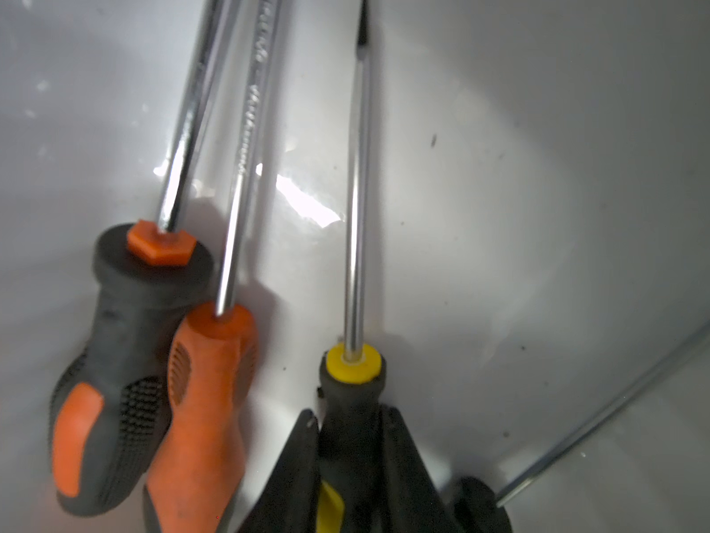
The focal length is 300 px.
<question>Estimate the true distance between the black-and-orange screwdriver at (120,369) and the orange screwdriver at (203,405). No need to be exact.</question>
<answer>2 centimeters</answer>
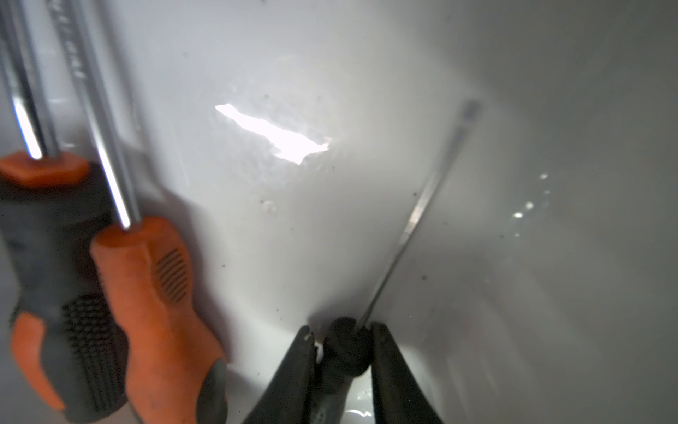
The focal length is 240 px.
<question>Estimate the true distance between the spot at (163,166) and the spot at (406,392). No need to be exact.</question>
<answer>9 centimeters</answer>
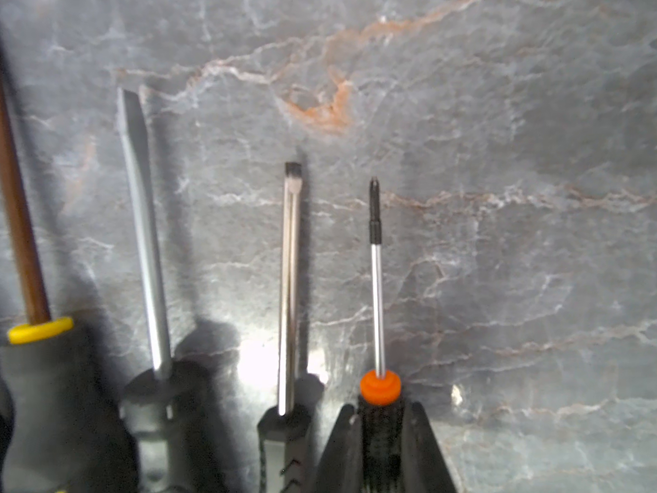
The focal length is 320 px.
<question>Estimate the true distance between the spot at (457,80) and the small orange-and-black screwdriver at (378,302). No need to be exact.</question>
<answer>6 centimeters</answer>
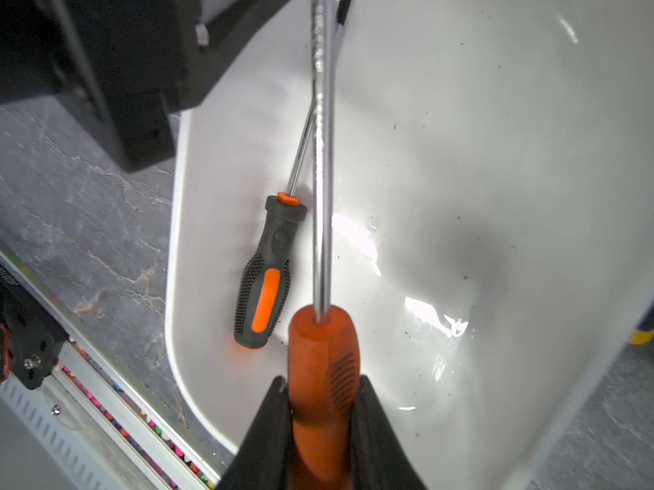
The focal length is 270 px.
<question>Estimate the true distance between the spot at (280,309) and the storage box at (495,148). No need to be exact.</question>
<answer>15 centimeters</answer>
